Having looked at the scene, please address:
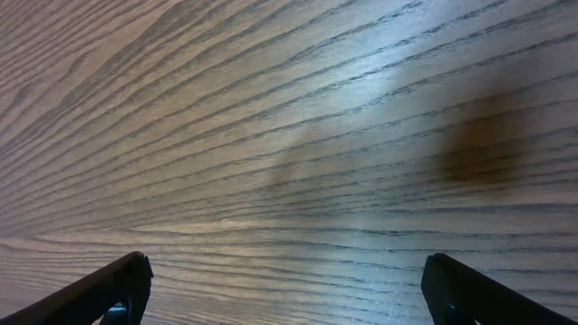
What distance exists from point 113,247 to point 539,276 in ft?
0.856

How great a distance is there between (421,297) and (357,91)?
101mm

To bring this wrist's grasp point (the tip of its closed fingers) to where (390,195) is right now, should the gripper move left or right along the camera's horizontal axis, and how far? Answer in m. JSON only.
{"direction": "right", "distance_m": 0.047}

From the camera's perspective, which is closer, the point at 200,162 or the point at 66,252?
the point at 200,162

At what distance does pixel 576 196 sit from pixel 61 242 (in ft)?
1.124

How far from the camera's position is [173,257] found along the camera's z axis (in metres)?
0.200

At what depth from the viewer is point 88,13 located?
0.176 meters

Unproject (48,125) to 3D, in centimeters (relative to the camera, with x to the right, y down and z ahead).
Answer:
(-18.1, -2.8, 22.0)

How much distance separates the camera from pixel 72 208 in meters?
0.235

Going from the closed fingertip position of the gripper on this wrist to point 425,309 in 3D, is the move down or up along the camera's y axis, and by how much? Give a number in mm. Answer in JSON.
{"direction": "down", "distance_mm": 35}

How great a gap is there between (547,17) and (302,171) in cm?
10.7

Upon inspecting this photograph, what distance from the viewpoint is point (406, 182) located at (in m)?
0.127

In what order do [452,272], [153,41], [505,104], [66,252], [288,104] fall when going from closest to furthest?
[452,272] → [505,104] → [288,104] → [153,41] → [66,252]

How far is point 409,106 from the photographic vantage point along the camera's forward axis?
0.390 ft

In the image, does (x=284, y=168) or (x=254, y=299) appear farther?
(x=254, y=299)

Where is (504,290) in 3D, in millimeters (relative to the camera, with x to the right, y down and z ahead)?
(50, 30, 67)

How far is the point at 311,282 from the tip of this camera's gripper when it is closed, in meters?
0.074

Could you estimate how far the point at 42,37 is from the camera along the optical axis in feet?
0.648

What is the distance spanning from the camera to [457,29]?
106mm

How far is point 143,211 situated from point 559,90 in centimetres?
22.5

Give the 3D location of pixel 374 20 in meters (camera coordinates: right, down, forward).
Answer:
(0.035, -0.056, 0.116)

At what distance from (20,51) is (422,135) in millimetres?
274

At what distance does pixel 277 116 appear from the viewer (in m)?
0.143

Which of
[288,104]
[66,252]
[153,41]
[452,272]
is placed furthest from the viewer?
[66,252]

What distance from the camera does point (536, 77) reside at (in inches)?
3.96

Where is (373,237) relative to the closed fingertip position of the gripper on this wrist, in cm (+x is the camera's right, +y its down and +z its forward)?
(4.2, 0.2, 4.4)

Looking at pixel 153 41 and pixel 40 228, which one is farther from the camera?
pixel 40 228
